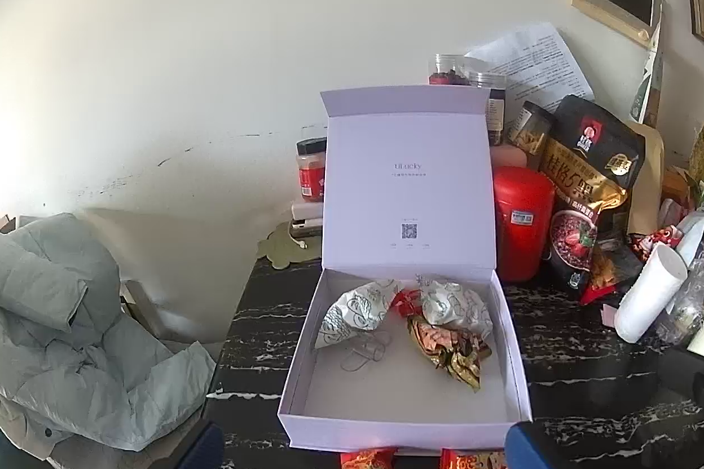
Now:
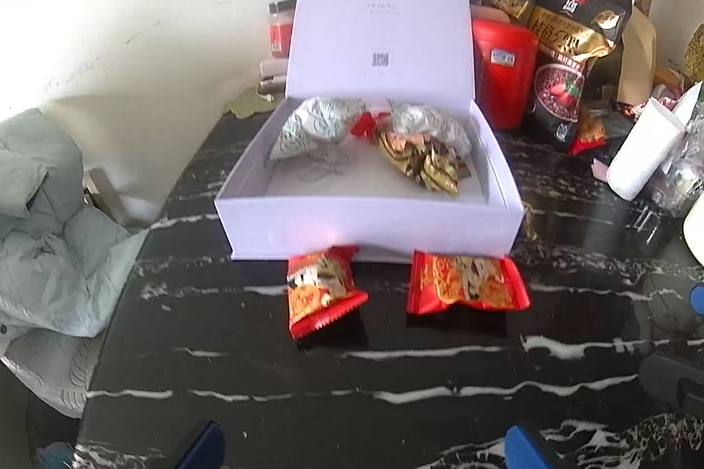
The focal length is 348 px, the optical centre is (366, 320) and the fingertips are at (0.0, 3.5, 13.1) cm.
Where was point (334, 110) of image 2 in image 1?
[371, 306]
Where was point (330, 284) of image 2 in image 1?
out of view
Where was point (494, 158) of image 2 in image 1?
[512, 347]
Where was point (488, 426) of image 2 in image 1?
out of view
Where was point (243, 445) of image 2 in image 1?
out of view
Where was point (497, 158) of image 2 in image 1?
[514, 348]
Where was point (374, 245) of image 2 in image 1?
[410, 447]
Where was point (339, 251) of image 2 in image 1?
[383, 455]
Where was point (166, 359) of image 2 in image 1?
out of view
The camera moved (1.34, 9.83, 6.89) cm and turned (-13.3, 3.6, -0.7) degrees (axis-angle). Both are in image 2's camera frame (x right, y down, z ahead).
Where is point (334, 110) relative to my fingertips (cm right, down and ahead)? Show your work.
Match in image 1: (371, 306)
Lens distortion: too large to triangulate
Depth by eye ≈ 27.4 cm
Right of the camera ≈ -3.0 cm
Down from the camera ≈ -19.1 cm
Offset = (right, down, depth) − fingertips = (-3.0, -19.1, 27.4) − (0.0, 3.5, 13.1) = (-3.0, -22.6, 14.3) cm
Would the fingertips close on that exact spot? no
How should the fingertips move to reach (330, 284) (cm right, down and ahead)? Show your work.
Match in image 1: out of view, so can't triangulate
Depth by eye ≈ 21.9 cm
Right of the camera = (x − centre x) × depth ÷ focal length = (330 − 366) × 21.9 ÷ 348 = -2.3 cm
Down from the camera = (y − centre y) × depth ÷ focal length = (284 − 320) × 21.9 ÷ 348 = -2.3 cm
Offset = (right, down, depth) − fingertips = (-2.3, -2.3, 21.9) − (0.0, 3.5, 13.1) = (-2.3, -5.8, 8.8) cm
Would the fingertips close on that exact spot? no
